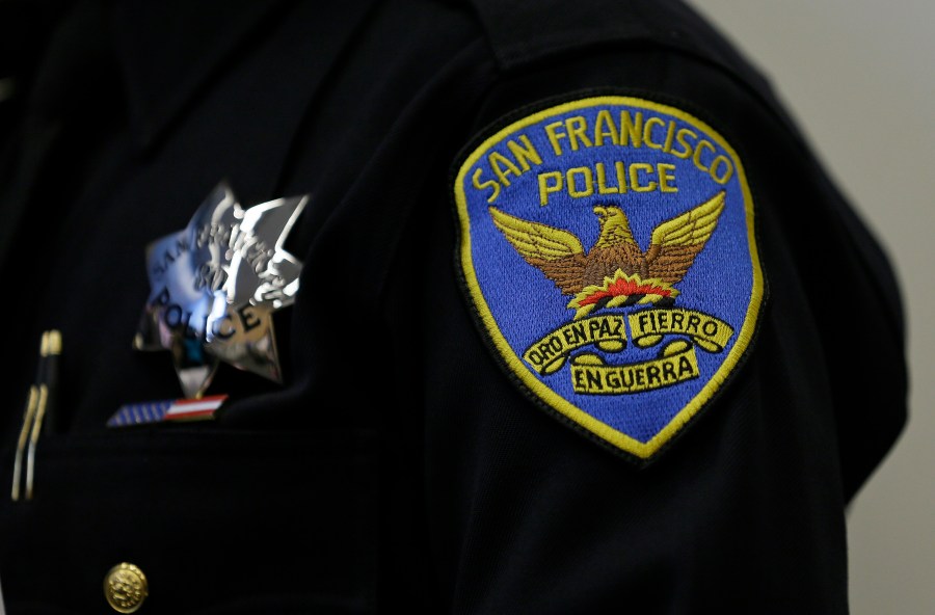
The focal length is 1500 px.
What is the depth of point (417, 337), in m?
0.483
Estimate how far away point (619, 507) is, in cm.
43.7
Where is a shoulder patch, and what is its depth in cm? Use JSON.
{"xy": [613, 264], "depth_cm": 44.8}
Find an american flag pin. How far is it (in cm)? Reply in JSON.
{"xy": [166, 410], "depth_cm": 50.9}
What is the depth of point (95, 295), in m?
0.544
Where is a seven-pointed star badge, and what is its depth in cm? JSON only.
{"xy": [220, 288], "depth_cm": 50.5}
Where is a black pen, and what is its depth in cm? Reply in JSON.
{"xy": [37, 410], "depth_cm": 53.0}
